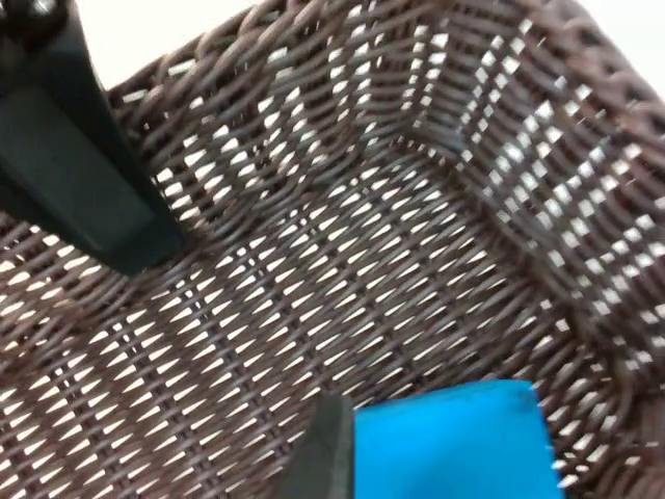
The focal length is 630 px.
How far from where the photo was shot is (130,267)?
199 mm

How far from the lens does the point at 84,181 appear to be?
0.569 ft

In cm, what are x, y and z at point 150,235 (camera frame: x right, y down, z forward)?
(-5.6, -1.0, 19.5)

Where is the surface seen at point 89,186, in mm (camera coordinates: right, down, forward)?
(-66, -22, 175)

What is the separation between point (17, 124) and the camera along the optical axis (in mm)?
156

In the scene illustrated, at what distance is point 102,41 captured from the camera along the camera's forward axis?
431mm

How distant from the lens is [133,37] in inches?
17.01

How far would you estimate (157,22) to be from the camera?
43.4cm

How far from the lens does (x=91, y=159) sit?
0.171 metres

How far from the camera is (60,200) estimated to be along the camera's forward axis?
17.3cm

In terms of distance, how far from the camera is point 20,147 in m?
0.159
